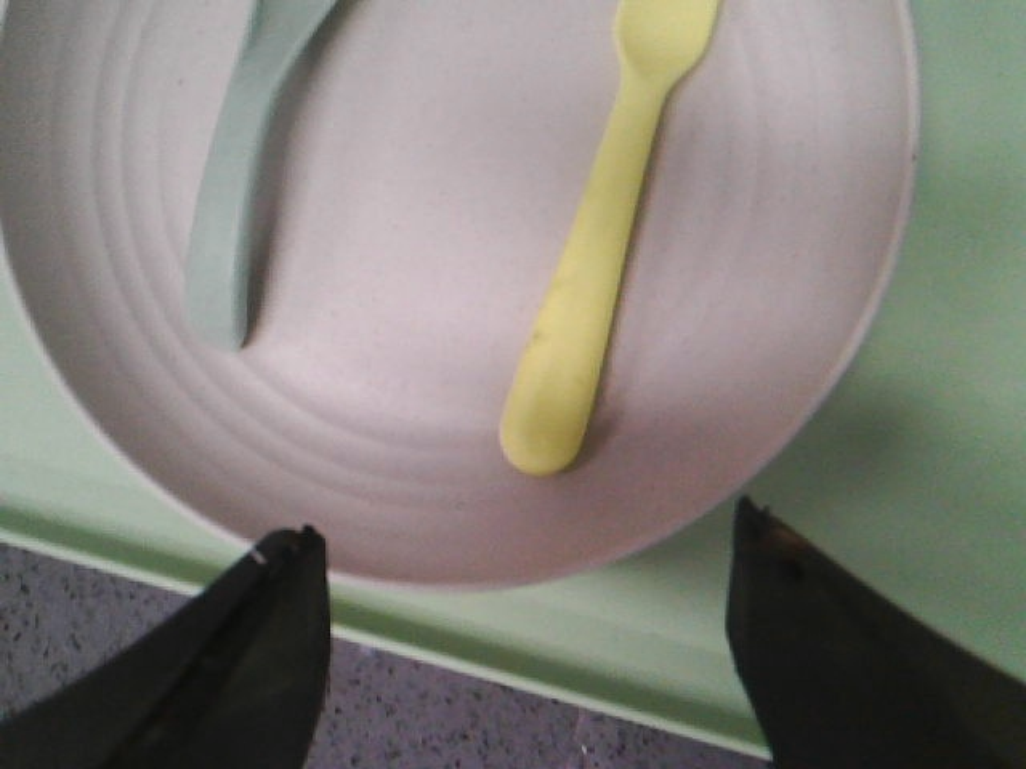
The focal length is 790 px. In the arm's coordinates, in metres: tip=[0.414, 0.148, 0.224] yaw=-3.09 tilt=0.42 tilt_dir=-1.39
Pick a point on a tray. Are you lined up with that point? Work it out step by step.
Tray: pixel (903, 479)
Going straight down, the gripper lands at: (545, 511)
Error right in the image ≈ 0.095 m
Error up in the image ≈ 0.004 m
Image right, in the arm's axes = (cos(yaw), sin(yaw)) = (cos(-3.09), sin(-3.09)) = (-0.999, -0.052)
Image up, in the arm's axes = (-sin(yaw), cos(yaw)) = (0.052, -0.999)
Move = error right × image right + error up × image up = 0.095 × (-0.999, -0.052) + 0.004 × (0.052, -0.999) = (-0.095, -0.009) m
Target = tip + move = (0.414, 0.148) + (-0.095, -0.009) = (0.319, 0.139) m
Length of the move = √((-0.095)² + (-0.009)²) = 0.095 m
Lined up (within 0.02 m)? 0.095 ≥ 0.02, so no
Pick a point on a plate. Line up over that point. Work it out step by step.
Plate: pixel (440, 124)
Going straight down, the gripper lands at: (545, 511)
Error right in the image ≈ -0.027 m
Error up in the image ≈ 0.106 m
Image right, in the arm's axes = (cos(yaw), sin(yaw)) = (cos(-3.09), sin(-3.09)) = (-0.999, -0.052)
Image up, in the arm's axes = (-sin(yaw), cos(yaw)) = (0.052, -0.999)
Move = error right × image right + error up × image up = -0.027 × (-0.999, -0.052) + 0.106 × (0.052, -0.999) = (0.032, -0.104) m
Target = tip + move = (0.414, 0.148) + (0.032, -0.104) = (0.446, 0.044) m
Length of the move = √(0.032² + (-0.104)²) = 0.109 m
Lined up before moving (within 0.02 m)? 0.109 ≥ 0.02, so no
